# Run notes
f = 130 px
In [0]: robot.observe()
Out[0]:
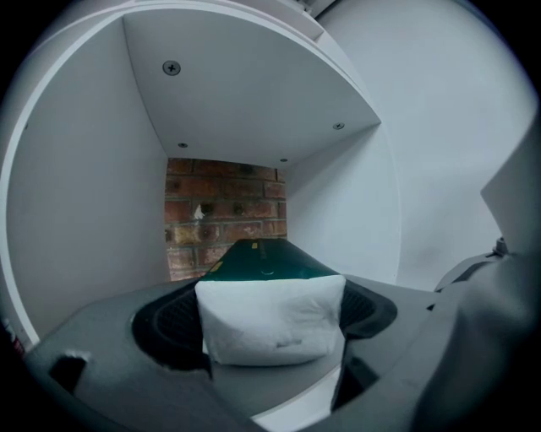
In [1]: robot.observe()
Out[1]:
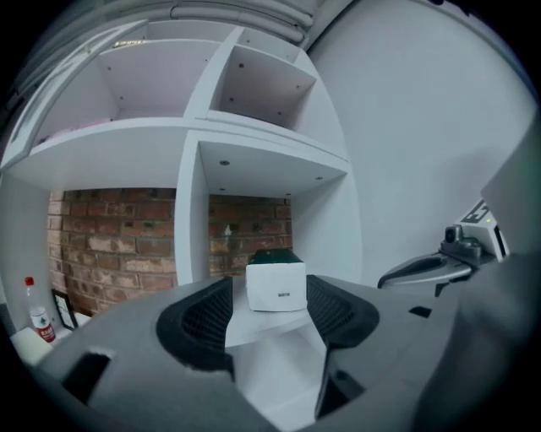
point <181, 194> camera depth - 112 mm
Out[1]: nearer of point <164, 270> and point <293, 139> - Point <293, 139>
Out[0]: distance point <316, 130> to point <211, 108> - 133 mm
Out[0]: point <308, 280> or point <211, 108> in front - Point <308, 280>
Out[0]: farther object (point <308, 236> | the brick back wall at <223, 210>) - The brick back wall at <223, 210>
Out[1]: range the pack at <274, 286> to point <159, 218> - 409 mm
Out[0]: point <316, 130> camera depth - 151 mm
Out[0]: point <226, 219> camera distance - 321 mm
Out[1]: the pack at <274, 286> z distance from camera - 165 mm
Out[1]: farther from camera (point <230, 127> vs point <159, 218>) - Point <159, 218>
